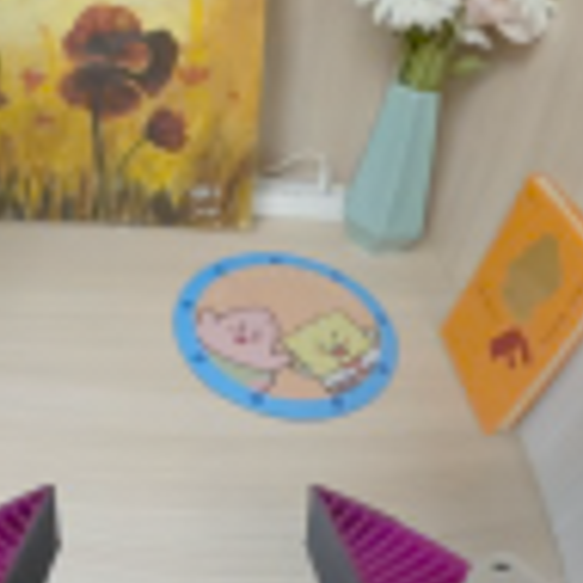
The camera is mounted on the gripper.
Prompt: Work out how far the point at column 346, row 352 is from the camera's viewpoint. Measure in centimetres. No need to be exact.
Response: About 50cm

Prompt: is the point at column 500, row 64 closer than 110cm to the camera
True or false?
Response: True

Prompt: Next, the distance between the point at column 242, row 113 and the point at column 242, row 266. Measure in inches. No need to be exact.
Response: About 6in

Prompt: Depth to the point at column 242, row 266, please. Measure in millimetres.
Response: About 569mm

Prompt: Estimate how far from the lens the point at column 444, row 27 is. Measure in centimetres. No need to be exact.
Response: About 46cm

